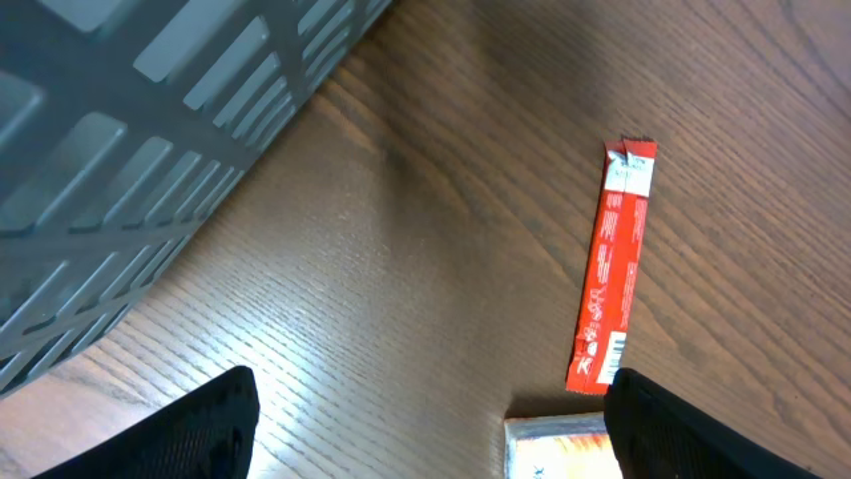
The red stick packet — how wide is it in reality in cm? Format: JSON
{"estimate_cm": 3}
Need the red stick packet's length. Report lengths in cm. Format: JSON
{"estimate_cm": 16}
